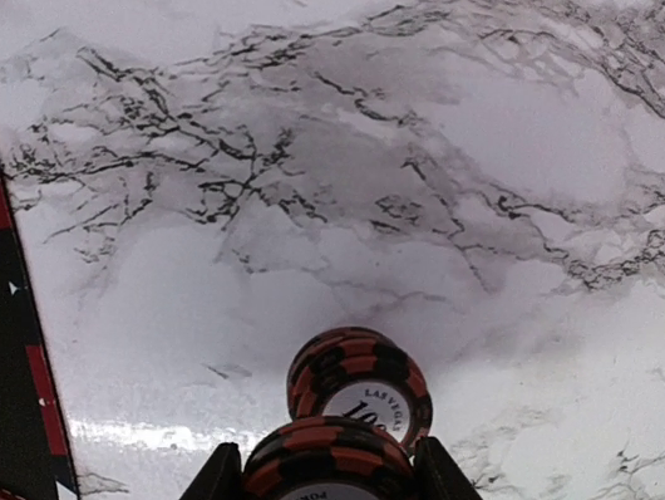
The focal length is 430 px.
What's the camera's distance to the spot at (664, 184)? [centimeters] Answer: 13.5
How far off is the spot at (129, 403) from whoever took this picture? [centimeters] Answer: 13.0
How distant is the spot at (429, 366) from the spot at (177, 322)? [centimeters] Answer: 8.1
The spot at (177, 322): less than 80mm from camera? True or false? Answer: False
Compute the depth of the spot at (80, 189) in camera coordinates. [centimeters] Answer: 12.1
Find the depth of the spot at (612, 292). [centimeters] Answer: 13.8
